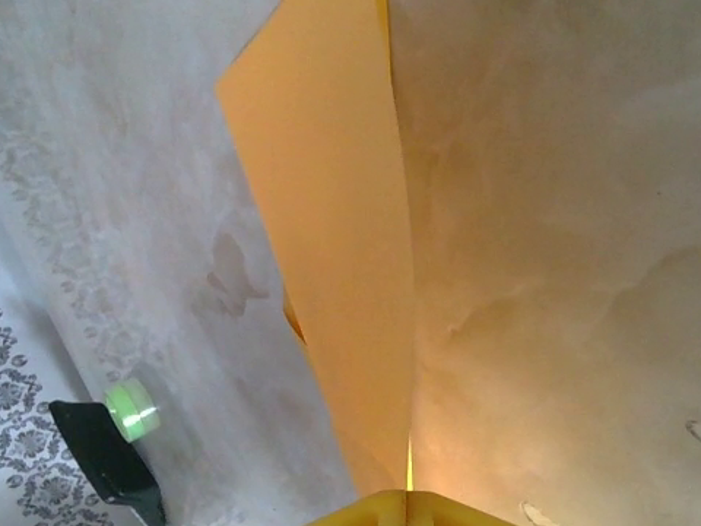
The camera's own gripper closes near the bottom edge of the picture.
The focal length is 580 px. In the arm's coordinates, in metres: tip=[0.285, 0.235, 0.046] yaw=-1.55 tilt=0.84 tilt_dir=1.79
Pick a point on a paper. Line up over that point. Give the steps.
Paper: at (307, 97)
Going straight down, the gripper lands at: (536, 415)
Error right in the image ≈ -0.066 m
Error up in the image ≈ 0.048 m
Image right, in the arm's axes = (cos(yaw), sin(yaw)) = (cos(-1.55), sin(-1.55)) = (0.021, -1.000)
Image up, in the arm's axes = (-sin(yaw), cos(yaw)) = (1.000, 0.021)
Move = error right × image right + error up × image up = -0.066 × (0.021, -1.000) + 0.048 × (1.000, 0.021) = (0.047, 0.067) m
Goal = tip + move = (0.285, 0.235) + (0.047, 0.067) = (0.332, 0.302) m
Distance to move = √(0.047² + 0.067²) = 0.082 m
Lined up already (within 0.02 m)? 0.082 ≥ 0.02, so no
